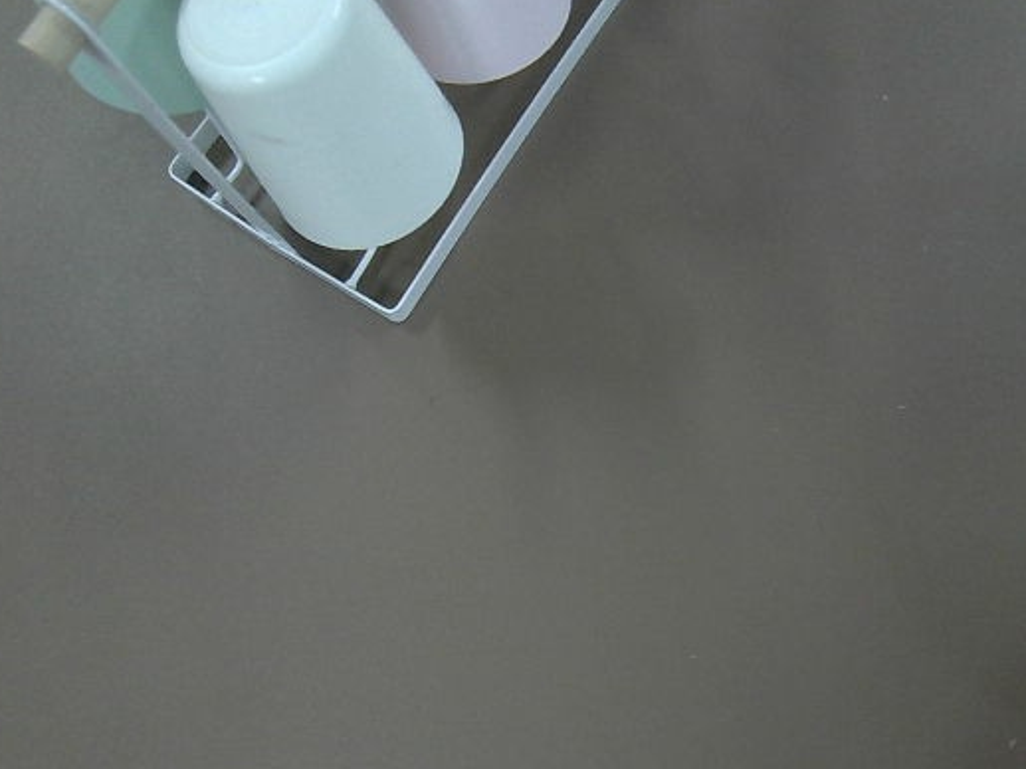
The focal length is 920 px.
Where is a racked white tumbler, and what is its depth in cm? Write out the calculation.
Pixel: (319, 92)
Opposite edges: (241, 154), (400, 39)
Apparent size = sqrt((400 - 241)^2 + (154 - 39)^2) = 196 px
Physical size ≈ 6.4 cm
Depth = focal length * physical size / apparent size = 920 * 6.4 / 196 = 30.0 cm
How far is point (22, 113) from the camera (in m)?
0.453
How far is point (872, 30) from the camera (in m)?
0.429
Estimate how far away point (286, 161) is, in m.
0.297
